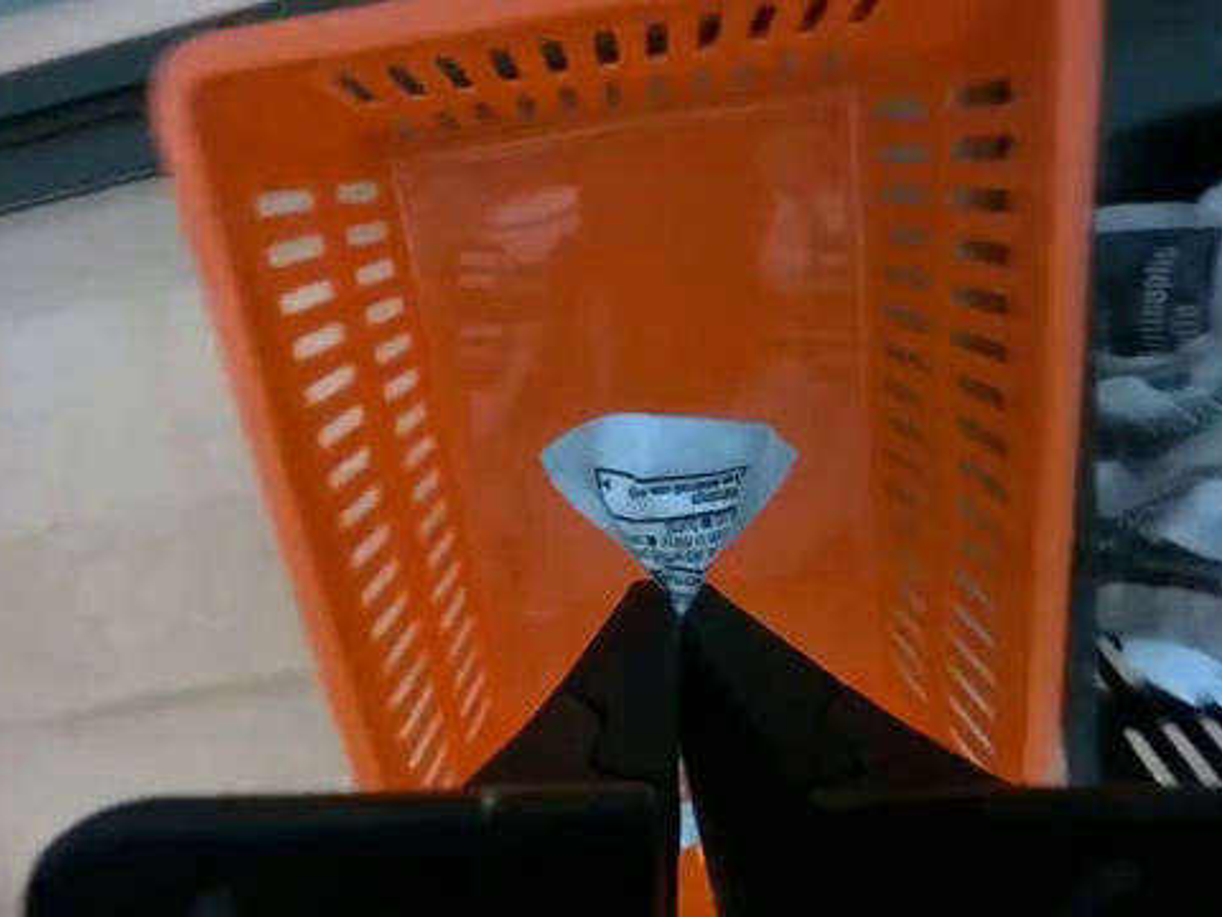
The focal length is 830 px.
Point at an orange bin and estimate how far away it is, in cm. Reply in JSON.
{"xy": [563, 212], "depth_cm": 15.3}
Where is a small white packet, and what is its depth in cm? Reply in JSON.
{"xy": [670, 480], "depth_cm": 10.6}
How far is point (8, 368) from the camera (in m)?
0.172
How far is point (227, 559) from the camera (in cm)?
18.7
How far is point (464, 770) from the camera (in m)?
0.171
